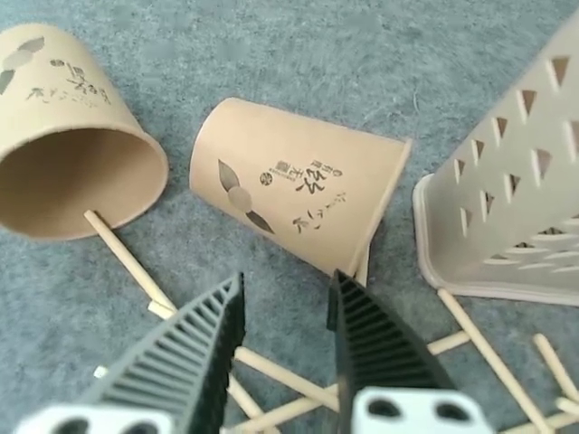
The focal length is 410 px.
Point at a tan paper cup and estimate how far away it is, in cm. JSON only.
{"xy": [77, 154], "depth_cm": 21.9}
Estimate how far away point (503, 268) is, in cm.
17.9
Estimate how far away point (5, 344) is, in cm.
18.0
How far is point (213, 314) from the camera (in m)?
0.107
